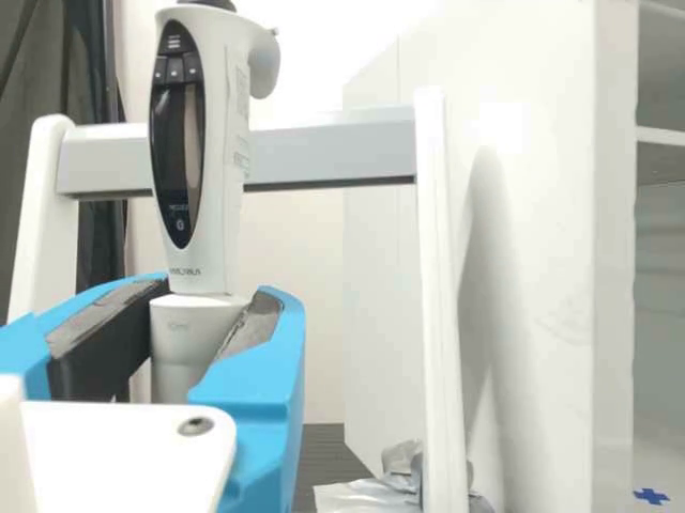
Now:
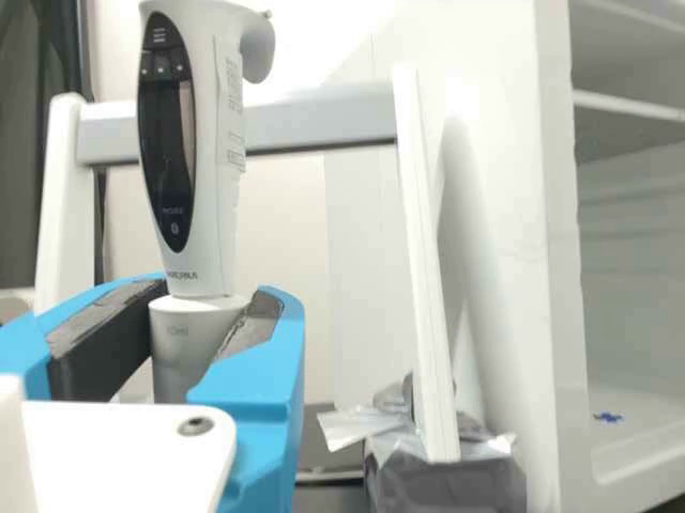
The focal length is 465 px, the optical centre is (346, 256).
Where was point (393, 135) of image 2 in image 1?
[413, 173]
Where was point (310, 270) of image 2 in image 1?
[331, 275]
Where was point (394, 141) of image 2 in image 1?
[413, 179]
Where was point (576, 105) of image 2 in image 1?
[637, 143]
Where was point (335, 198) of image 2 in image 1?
[352, 216]
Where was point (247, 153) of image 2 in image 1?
[244, 185]
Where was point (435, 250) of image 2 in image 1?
[454, 316]
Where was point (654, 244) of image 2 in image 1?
out of view
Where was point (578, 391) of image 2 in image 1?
[620, 499]
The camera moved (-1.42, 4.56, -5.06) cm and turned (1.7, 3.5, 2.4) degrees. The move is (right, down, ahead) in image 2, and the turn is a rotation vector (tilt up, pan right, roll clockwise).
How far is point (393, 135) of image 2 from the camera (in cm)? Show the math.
Same point in image 1: (413, 173)
Lens distortion: small
Corrected for the turn = (413, 173) rotated by (-1.7, -3.5, -2.4) degrees = (381, 186)
Disparity in y = 186 - 135 = 51 px
Pixels from centre = 186 - 256 = -70 px
Depth = (focal length * move down - pixels from centre * move ahead) / disparity = (465 * 4.56 - (-70) * (-5.06)) / 51 = (2120.4 - 354.2) / 51 = 1766.2 / 51 = 34.6 cm
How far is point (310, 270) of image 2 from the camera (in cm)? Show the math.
Same point in image 1: (331, 275)
Lens distortion: small
Corrected for the turn = (331, 275) rotated by (-1.7, -3.5, -2.4) degrees = (304, 290)
Disparity in y = 290 - 270 = 20 px
Pixels from centre = 290 - 256 = 34 px
Depth = (focal length * move down - pixels from centre * move ahead) / disparity = (465 * 4.56 - 34 * (-5.06)) / 20 = (2120.4 - (-172.04)) / 20 = 2292.44 / 20 = 114.6 cm
